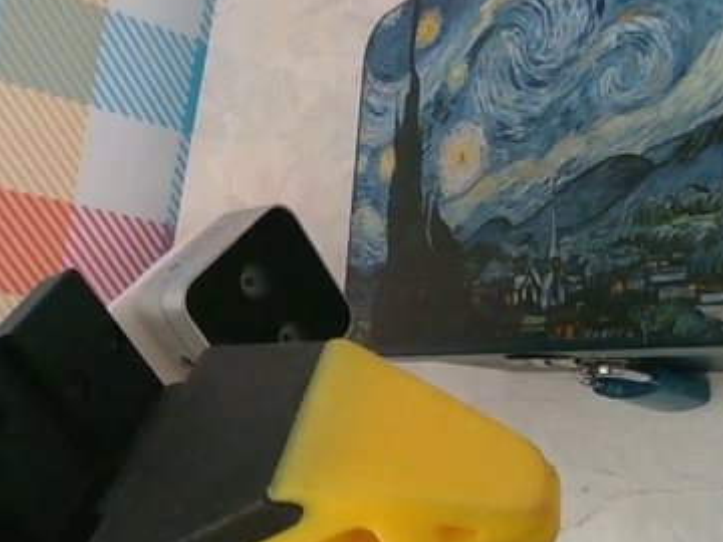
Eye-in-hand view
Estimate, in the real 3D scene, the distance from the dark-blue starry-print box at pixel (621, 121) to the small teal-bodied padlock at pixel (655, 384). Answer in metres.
0.081 m
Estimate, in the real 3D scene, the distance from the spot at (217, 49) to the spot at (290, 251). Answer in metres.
0.502 m
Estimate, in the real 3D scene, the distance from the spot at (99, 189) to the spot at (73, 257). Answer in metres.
0.065 m
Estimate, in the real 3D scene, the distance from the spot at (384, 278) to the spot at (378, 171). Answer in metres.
0.040 m
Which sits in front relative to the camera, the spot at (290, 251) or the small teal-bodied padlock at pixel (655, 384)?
The spot at (290, 251)
